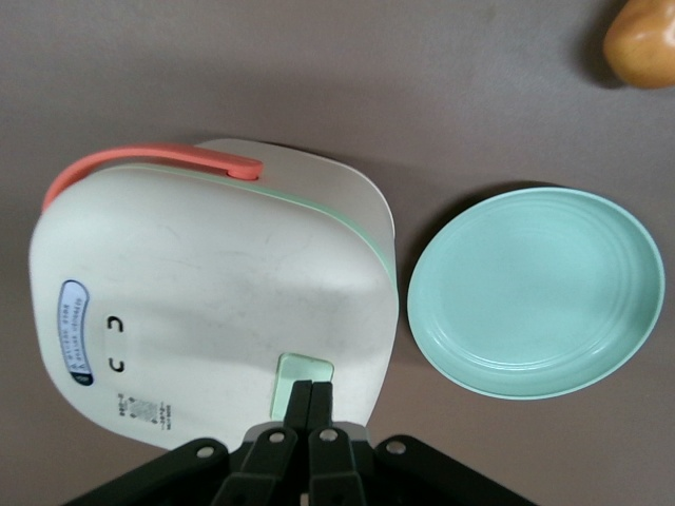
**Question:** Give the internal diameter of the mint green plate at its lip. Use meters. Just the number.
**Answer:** 0.19

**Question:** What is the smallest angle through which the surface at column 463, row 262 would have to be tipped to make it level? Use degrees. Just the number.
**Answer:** 7

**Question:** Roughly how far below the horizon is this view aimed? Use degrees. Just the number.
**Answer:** 66

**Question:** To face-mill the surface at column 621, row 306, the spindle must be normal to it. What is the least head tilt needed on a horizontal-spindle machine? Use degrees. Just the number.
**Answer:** 68

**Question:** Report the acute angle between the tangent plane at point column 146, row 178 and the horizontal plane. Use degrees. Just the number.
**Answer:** 66

